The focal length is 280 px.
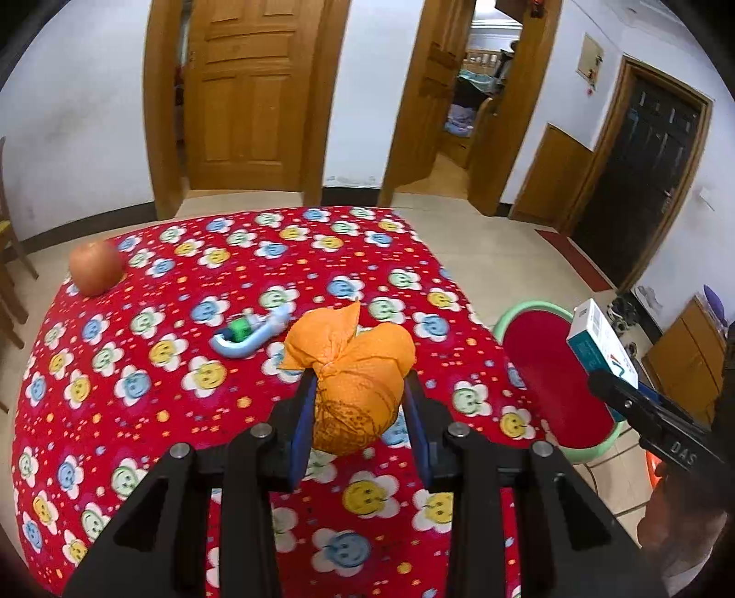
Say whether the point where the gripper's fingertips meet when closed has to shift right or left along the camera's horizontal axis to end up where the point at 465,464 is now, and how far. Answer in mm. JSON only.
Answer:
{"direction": "right", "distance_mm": 27}

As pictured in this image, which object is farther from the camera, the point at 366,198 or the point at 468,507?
the point at 366,198

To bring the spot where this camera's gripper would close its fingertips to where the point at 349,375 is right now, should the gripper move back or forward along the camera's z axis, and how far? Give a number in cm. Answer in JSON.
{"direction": "back", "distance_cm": 3.0}

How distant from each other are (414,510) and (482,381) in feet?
0.449

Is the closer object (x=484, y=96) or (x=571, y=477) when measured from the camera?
(x=571, y=477)

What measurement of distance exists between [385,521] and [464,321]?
0.216 metres

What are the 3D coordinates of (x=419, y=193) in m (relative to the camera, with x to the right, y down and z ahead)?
(0.416, -0.825, 1.976)

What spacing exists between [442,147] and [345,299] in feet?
11.932

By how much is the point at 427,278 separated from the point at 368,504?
25.9 centimetres

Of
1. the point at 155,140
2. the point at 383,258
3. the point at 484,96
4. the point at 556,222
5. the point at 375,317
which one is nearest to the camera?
the point at 375,317

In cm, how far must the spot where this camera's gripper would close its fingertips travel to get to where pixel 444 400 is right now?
12.6

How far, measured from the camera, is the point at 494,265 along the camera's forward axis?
147.9cm

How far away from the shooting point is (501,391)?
238mm

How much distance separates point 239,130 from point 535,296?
1.941 m

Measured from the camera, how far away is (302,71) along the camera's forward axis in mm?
1094

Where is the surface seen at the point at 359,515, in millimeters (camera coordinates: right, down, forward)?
(-3, 141, 150)

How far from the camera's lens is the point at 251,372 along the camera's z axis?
0.213 m

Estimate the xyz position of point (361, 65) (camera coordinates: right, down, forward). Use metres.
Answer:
(-0.013, -1.151, 1.003)

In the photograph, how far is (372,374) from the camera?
101mm

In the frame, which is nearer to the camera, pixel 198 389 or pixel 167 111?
pixel 198 389

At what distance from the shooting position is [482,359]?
0.262 m

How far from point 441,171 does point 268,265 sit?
2.688 metres

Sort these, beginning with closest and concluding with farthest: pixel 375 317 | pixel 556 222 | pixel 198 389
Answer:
1. pixel 198 389
2. pixel 375 317
3. pixel 556 222

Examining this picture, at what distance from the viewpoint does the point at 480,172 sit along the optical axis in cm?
193.6

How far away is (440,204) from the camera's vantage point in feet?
6.239

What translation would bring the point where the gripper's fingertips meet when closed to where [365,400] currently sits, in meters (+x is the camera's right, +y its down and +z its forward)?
(0.001, -0.001, -0.034)

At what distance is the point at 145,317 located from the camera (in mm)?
225
